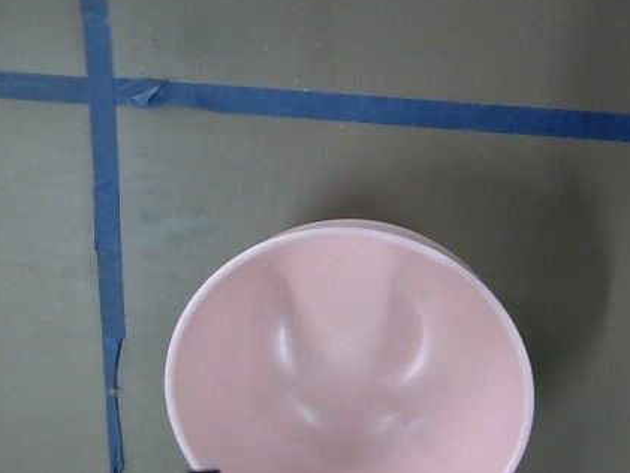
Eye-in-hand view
Measured from the camera, pixel (x=205, y=177) is 265 mm away.
The range from the camera to pixel (x=231, y=256) is 275 mm.
Pixel (x=545, y=352) sits 267 mm from the camera.
Of the two, pixel (x=448, y=382) and pixel (x=9, y=392), the one nearest the camera is pixel (x=448, y=382).
Measured from the camera, pixel (x=120, y=165) is 268 mm away.
The estimated depth of pixel (x=341, y=66) from the camera is 244 mm.
